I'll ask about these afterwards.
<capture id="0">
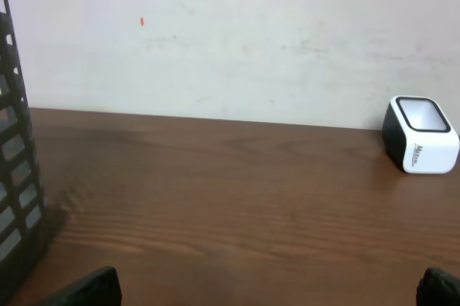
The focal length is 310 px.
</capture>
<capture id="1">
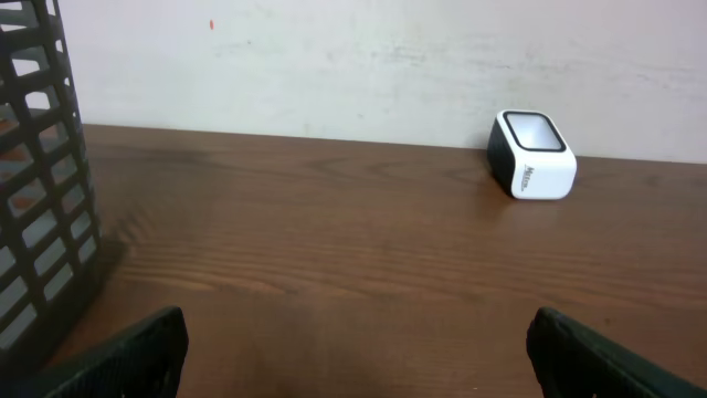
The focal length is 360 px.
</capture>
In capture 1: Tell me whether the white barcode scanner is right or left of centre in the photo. right
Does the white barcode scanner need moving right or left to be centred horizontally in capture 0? left
